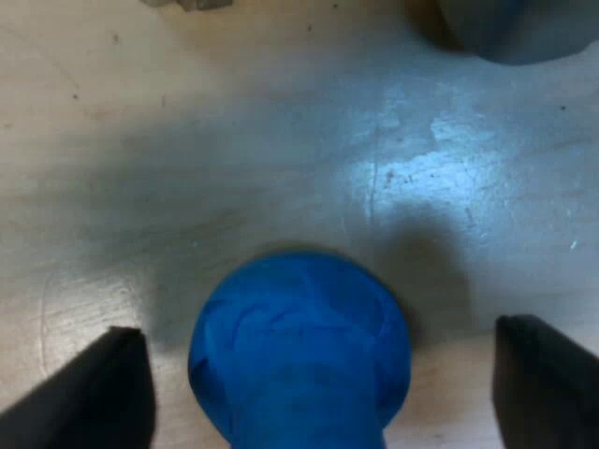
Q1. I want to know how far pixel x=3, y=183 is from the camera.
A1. about 12.7 centimeters

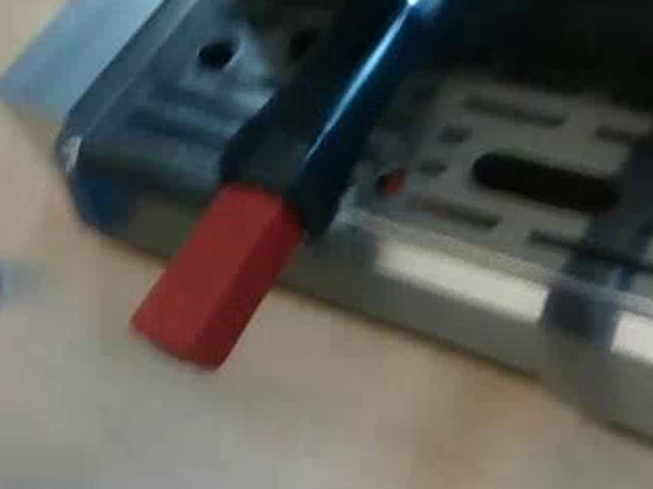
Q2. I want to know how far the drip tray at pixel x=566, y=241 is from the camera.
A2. about 40.7 centimeters

